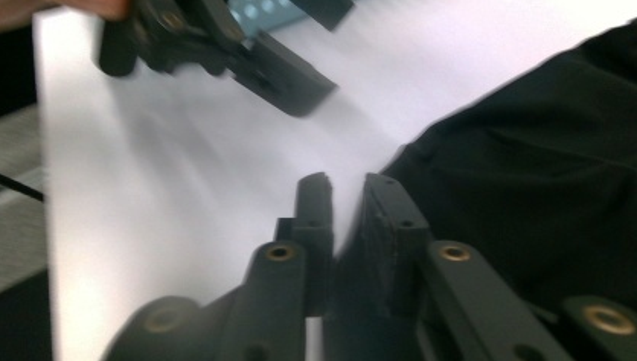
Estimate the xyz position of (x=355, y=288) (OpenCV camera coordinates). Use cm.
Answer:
(1.6, 4.6, 14.2)

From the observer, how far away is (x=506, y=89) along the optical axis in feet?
0.72

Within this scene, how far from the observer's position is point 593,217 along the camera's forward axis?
151 mm

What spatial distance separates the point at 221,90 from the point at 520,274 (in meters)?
0.22

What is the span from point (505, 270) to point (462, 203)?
3.9 cm

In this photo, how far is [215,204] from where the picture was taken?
0.19 m

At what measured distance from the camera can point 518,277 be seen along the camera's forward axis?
142 mm

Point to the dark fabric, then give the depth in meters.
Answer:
(543, 195), 0.161 meters

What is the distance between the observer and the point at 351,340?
4.72 inches

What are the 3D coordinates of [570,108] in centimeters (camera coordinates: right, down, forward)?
(15.4, -4.4, 20.1)

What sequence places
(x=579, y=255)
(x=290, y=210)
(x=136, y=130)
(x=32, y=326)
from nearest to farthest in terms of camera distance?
(x=579, y=255) < (x=290, y=210) < (x=136, y=130) < (x=32, y=326)

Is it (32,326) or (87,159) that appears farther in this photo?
(32,326)

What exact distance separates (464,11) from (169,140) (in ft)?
0.85

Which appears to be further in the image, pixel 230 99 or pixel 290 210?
pixel 230 99

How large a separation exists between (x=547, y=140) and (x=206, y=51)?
190mm

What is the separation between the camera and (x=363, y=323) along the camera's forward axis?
0.410ft

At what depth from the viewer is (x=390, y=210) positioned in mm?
84

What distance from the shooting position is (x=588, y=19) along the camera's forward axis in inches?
10.15
